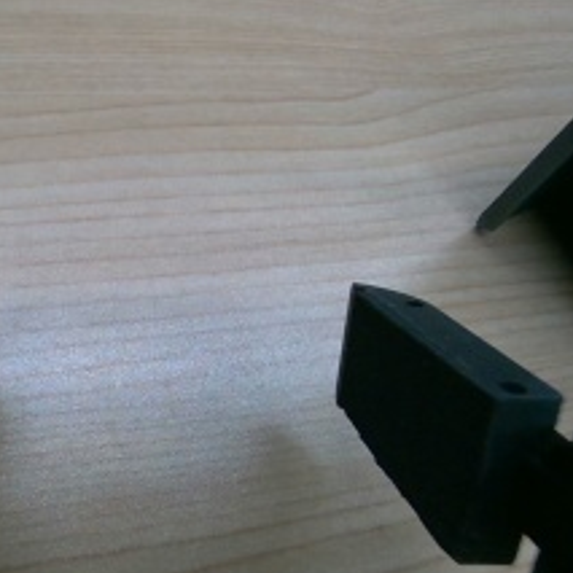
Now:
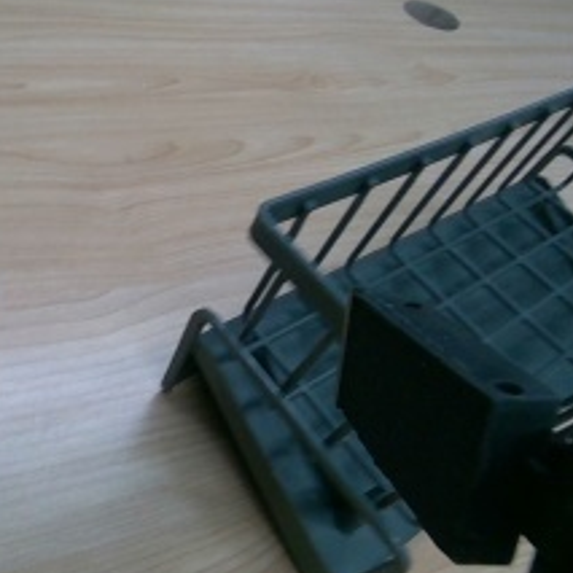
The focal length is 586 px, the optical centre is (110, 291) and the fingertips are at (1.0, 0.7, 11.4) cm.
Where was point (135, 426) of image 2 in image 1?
[441, 276]
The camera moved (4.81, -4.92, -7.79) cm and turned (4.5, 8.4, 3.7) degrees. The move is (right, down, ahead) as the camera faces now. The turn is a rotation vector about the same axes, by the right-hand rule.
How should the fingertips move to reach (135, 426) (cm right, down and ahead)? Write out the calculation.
Match in image 1: (441, 276)
Lens distortion: small
Corrected for the turn = (441, 276) rotated by (-4.5, -8.4, -3.7) degrees = (336, 304)
Parallax in x = 336 - 135 = 201 px
Pixels from centre = 336 - 110 = 226 px
Depth = (focal length * move right - pixels from centre * move ahead) / parallax = (586 * 4.81 - 226 * (-7.79)) / 201 = (2818.66 - (-1760.54)) / 201 = 4579.2 / 201 = 22.8 cm
Right of the camera = (x - centre x) * depth / focal length = (135 - 110) * 22.8 / 586 = 1.0 cm
Down from the camera = (y - centre y) * depth / focal length = (426 - 291) * 22.8 / 586 = 5.3 cm
From the fingertips = (right, down, depth) - fingertips = (1.0, 5.3, 22.8) - (1.0, 0.7, 11.4) = (0.0, 4.6, 11.4) cm
Between the fingers? no
